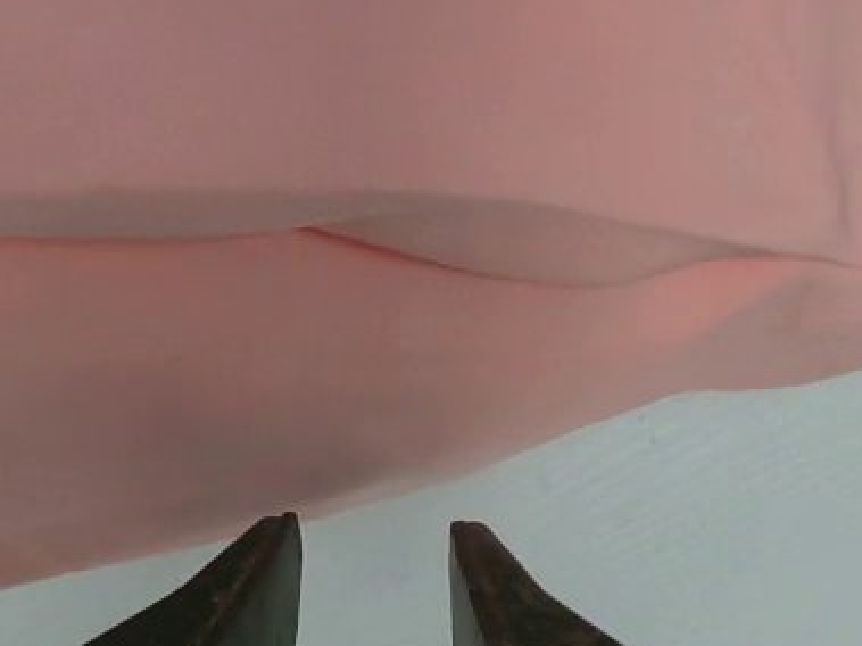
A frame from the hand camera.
Question: How far away from the viewer does the pink cloth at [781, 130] sit, in inches? Number only.
Answer: 7.6

Question: State the lateral offset of the pink cloth with respect to the gripper tips. Use inches.
Answer: right 3.5

